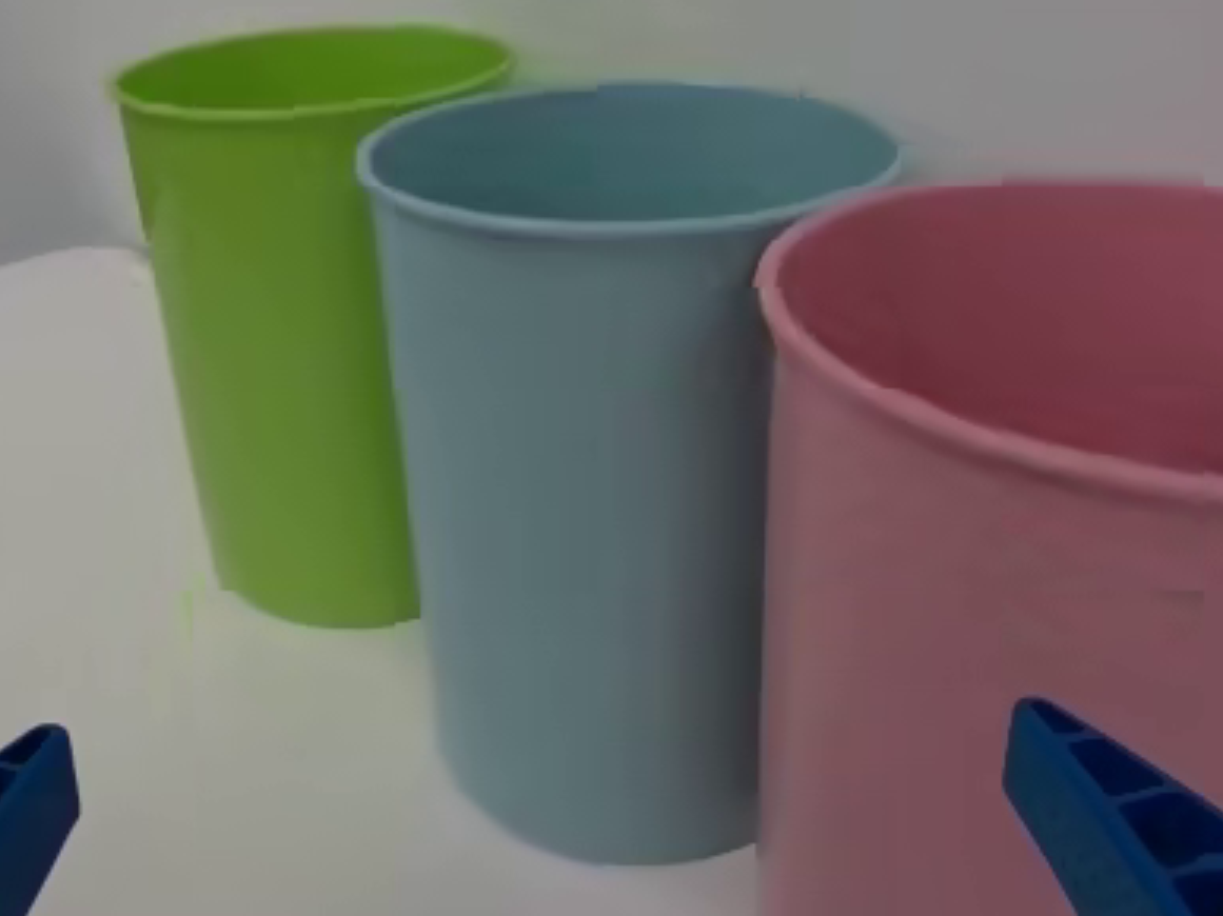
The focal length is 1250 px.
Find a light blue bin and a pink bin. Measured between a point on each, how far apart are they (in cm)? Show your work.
Light blue bin: pixel (598, 453), depth ~ 33.6 cm
Pink bin: pixel (927, 832), depth ~ 25.3 cm
Gap across the image ~ 9.7 cm
Depth gap = 33.6 - 25.3 = 8.3 cm
Straight-line distance = sqrt(gap across the image**2 + depth gap**2) = sqrt(9.7**2 + 8.3**2) = 12.8 cm
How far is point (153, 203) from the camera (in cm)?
47.0
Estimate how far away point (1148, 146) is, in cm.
35.2
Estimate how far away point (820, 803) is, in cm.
28.1
